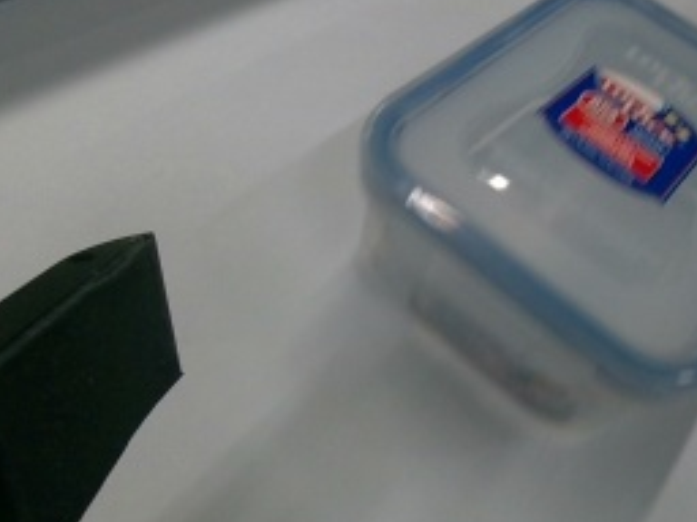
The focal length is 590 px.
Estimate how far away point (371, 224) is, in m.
0.18
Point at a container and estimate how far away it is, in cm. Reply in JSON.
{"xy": [592, 159], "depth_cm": 13.6}
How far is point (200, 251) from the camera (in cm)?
16.1
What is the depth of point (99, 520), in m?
0.12
